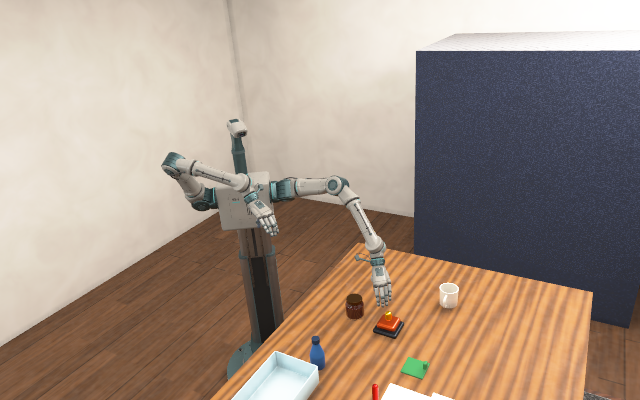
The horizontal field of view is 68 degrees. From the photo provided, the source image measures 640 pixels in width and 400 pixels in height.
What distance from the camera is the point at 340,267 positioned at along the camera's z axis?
2.530 meters

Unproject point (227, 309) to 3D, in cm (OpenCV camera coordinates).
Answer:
(-68.1, 80.6, 348.2)

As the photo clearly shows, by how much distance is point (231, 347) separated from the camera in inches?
122.32

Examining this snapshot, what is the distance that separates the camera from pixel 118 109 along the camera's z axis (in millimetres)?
3816

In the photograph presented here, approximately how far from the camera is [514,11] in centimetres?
348.0

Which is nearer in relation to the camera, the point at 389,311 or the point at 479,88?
the point at 389,311

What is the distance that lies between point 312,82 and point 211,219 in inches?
68.04

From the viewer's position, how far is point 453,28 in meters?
3.738

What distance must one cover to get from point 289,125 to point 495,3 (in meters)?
2.245

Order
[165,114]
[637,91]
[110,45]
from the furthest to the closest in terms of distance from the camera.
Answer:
1. [165,114]
2. [110,45]
3. [637,91]

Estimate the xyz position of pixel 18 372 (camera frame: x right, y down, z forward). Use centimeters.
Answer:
(-193.7, 110.8, 303.9)

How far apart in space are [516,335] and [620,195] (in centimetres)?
131.9

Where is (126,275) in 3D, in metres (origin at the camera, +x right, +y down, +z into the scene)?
(-1.642, 0.641, 4.014)

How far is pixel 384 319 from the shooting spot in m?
2.040

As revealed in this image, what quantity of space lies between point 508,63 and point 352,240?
6.839 ft

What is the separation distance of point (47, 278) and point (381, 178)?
9.680 ft

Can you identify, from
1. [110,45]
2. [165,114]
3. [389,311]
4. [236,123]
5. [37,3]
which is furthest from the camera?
[165,114]

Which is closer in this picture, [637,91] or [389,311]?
[389,311]

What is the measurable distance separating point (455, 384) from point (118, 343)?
2.403 meters

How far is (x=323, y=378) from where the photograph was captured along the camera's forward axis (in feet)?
5.991

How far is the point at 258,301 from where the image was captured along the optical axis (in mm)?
2769

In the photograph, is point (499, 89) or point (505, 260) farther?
point (505, 260)

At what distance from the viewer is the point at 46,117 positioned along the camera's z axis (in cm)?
332.6
